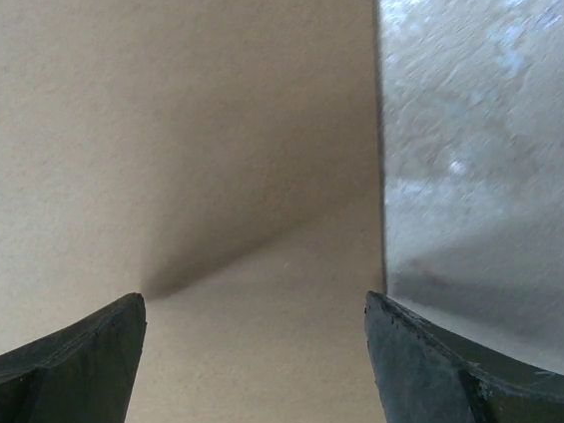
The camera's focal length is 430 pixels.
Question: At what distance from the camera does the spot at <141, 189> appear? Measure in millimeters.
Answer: 152

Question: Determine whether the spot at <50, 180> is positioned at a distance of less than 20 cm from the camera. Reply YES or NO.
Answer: YES

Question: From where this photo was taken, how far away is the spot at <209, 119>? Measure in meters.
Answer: 0.139

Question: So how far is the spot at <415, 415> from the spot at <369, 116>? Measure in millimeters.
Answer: 79

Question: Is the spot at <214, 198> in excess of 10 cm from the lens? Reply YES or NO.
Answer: YES

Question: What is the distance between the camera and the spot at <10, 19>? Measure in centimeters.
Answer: 14.1

